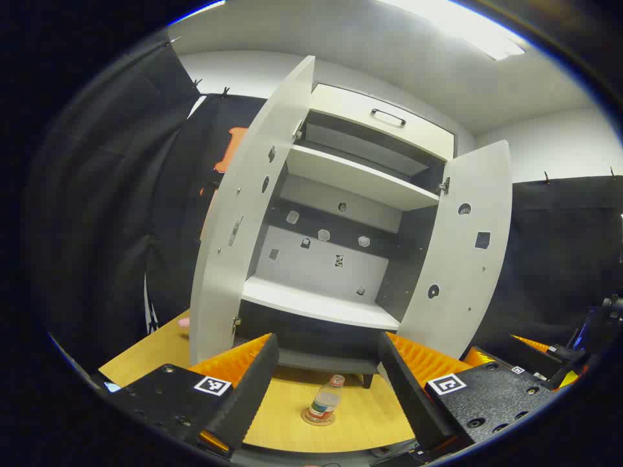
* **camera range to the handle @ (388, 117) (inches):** 20
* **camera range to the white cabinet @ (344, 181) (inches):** 28
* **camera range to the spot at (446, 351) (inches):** 12
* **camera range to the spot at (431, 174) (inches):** 24
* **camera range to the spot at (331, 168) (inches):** 24
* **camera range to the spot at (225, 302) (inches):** 14
